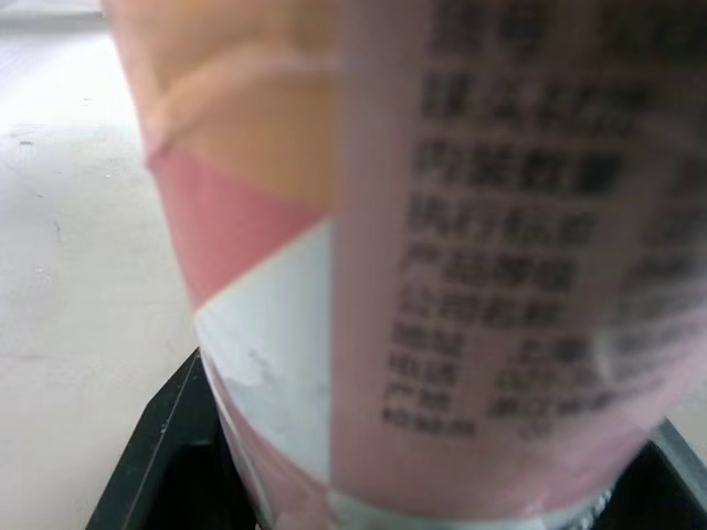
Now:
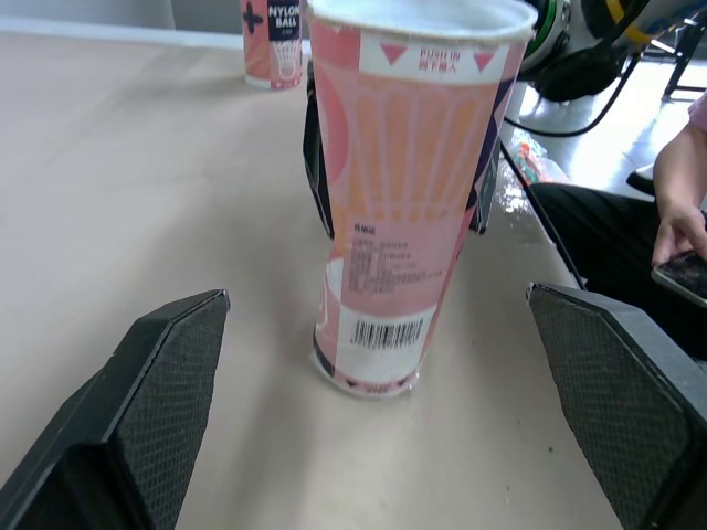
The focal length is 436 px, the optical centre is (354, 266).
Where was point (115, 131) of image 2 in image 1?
out of view
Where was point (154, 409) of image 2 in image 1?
on the gripper
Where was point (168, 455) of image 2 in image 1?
on the gripper
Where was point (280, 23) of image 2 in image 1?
out of view
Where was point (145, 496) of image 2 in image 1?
on the gripper
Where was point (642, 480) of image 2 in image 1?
on the gripper
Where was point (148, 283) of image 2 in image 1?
out of view
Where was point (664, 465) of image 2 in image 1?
on the gripper
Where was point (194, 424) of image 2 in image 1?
on the gripper
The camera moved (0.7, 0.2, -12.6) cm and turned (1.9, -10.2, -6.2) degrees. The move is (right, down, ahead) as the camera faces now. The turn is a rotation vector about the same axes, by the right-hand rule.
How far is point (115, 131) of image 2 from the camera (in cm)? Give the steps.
Same point in image 1: out of view, so can't triangulate
Estimated depth ≈ 39.9 cm
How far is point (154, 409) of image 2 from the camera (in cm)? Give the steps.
Same point in image 1: it moves with the camera, so can't triangulate
Estimated depth ≈ 6.5 cm
